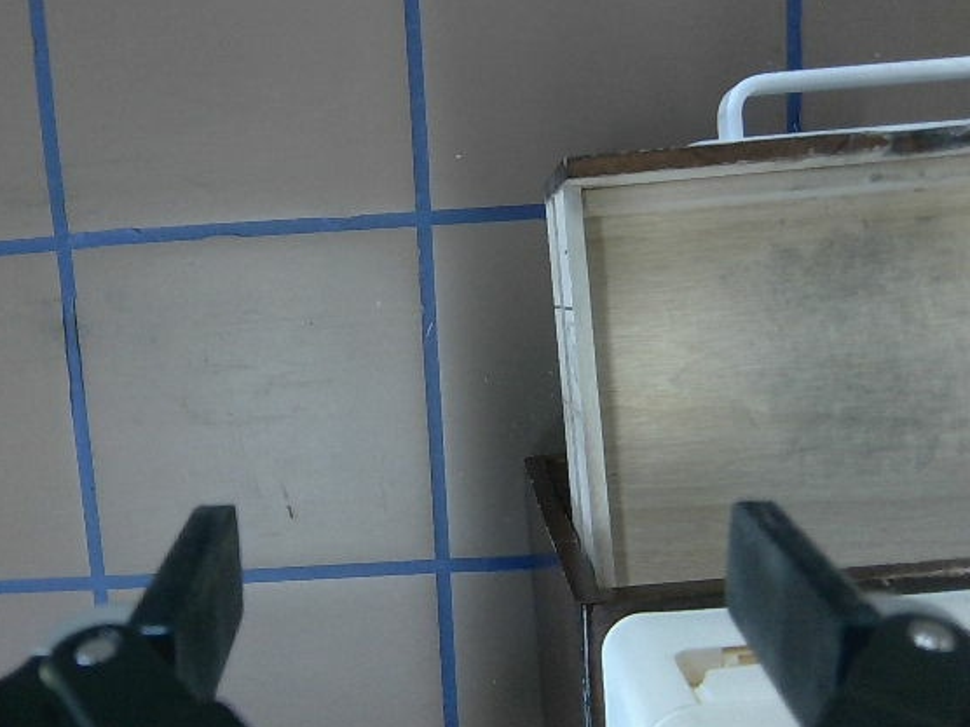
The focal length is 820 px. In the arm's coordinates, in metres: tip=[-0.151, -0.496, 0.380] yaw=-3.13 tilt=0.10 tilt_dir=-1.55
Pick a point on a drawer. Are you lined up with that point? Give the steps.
Drawer: at (761, 370)
Going straight down, the gripper lands at: (458, 311)
Offset right in the picture ≈ 0.153 m
Offset up in the picture ≈ -0.020 m
Picture right, in the arm's axes = (cos(yaw), sin(yaw)) = (cos(-3.13), sin(-3.13)) = (-1.000, -0.012)
Picture up, in the arm's axes = (-sin(yaw), cos(yaw)) = (0.012, -1.000)
Move = offset right · picture right + offset up · picture up = 0.153 · (-1.000, -0.012) + (-0.020) · (0.012, -1.000) = (-0.153, 0.018) m
Goal = tip + move = (-0.151, -0.496) + (-0.153, 0.018) = (-0.304, -0.478) m
Distance to move = √((-0.153)² + 0.018²) = 0.154 m
Lined up (within 0.02 m)? 0.154 ≥ 0.02, so no
